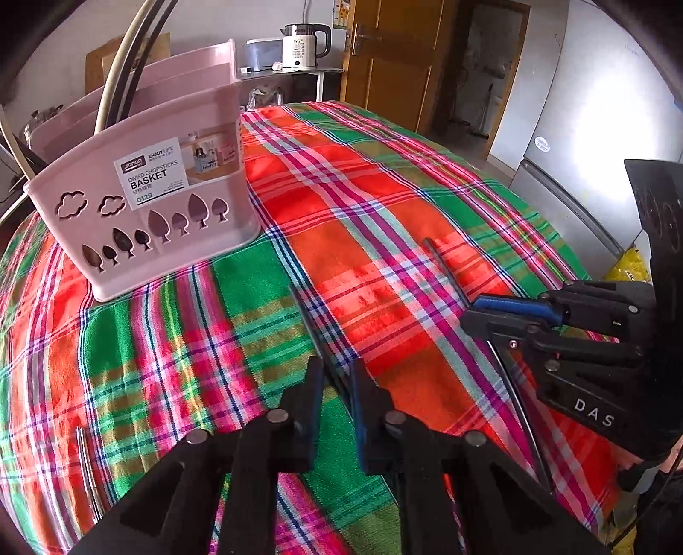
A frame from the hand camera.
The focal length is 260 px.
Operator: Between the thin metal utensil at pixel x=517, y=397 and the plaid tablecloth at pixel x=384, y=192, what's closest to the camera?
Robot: the thin metal utensil
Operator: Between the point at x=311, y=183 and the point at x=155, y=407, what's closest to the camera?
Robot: the point at x=155, y=407
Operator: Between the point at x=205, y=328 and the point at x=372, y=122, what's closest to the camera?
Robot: the point at x=205, y=328
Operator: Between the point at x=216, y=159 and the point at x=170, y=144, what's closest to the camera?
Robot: the point at x=170, y=144
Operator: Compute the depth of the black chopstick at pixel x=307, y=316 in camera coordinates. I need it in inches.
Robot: 5.7 inches
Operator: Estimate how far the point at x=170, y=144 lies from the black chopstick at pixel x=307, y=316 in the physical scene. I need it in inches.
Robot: 4.8 inches
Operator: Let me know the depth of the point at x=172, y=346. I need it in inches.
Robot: 4.9 inches
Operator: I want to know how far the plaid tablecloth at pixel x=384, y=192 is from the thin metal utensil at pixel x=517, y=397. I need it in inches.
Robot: 7.6 inches
